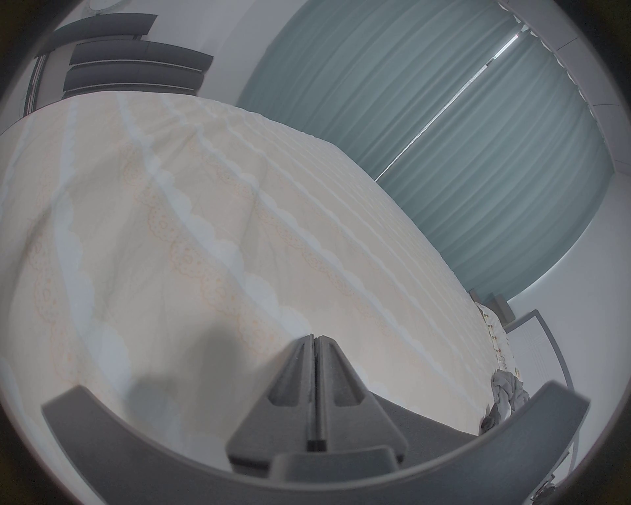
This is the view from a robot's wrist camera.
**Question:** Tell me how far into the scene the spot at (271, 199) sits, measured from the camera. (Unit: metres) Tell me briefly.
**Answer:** I'd estimate 0.17 m.

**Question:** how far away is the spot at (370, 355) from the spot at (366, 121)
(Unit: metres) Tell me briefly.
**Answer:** 1.49 m

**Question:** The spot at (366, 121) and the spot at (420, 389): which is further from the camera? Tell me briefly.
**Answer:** Looks like the spot at (366, 121).

